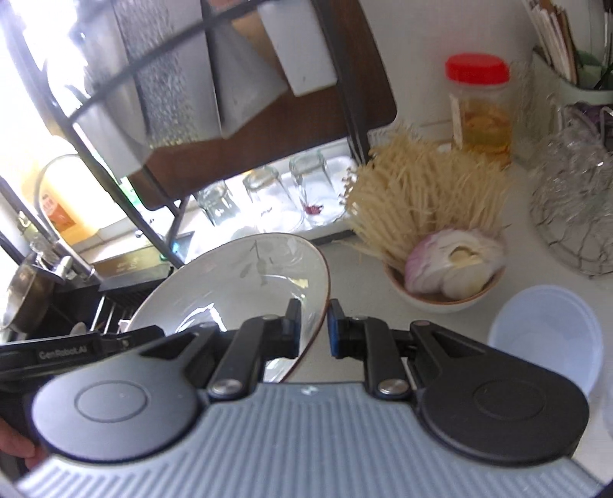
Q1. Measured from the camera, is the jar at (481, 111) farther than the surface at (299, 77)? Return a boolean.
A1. true

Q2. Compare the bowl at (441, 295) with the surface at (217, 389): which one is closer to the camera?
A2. the surface at (217, 389)

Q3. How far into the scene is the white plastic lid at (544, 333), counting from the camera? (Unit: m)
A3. about 0.197 m

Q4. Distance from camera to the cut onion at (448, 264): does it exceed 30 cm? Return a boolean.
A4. false

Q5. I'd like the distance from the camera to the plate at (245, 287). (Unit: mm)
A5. about 200 mm

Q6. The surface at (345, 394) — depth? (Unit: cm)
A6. about 5.3 cm

